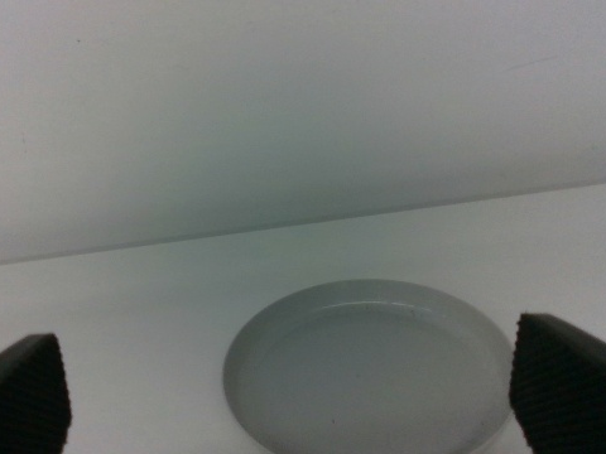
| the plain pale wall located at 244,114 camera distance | 626 mm |
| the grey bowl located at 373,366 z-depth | 405 mm |
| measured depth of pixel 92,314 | 490 mm |
